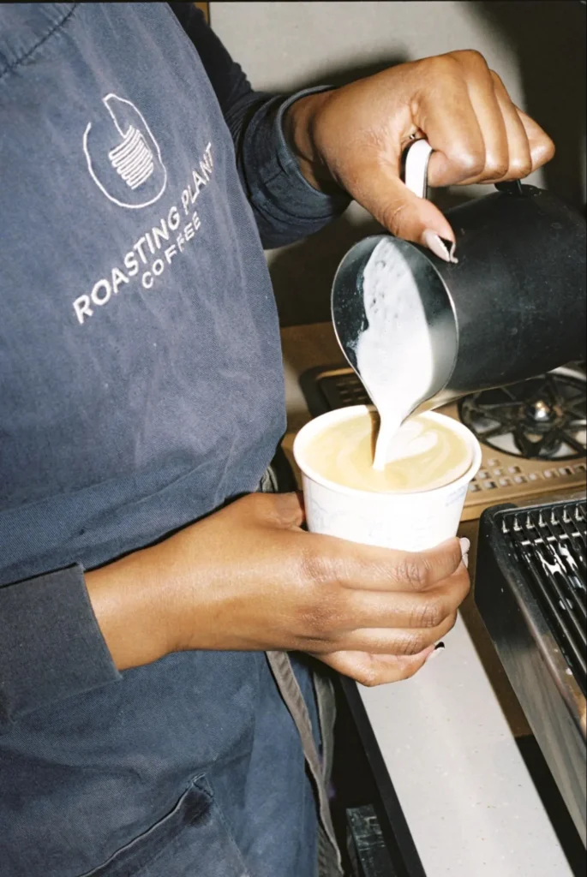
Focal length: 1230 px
> From the camera's point of view, how much farther is the cup rim located at (366, 408) than the white paper cup located at (382, 507) in meters? Format: JSON
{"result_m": 0.103}
> How far does the camera sit from the black milk pitcher in meters? Format: JSON
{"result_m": 0.555}
> How much distance separates the camera from the spot at (79, 727) in meters? Format: JSON
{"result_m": 0.607}
> please estimate depth for the spot at (4, 492)
I need it in meters. Format: JSON
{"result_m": 0.557}
> From this vantage point, how far off is the spot at (259, 608) in meters? Format: JSON
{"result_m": 0.571}
> how far away is the spot at (438, 89) from the camera in this shot
I need it in meters. Format: JSON
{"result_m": 0.610}
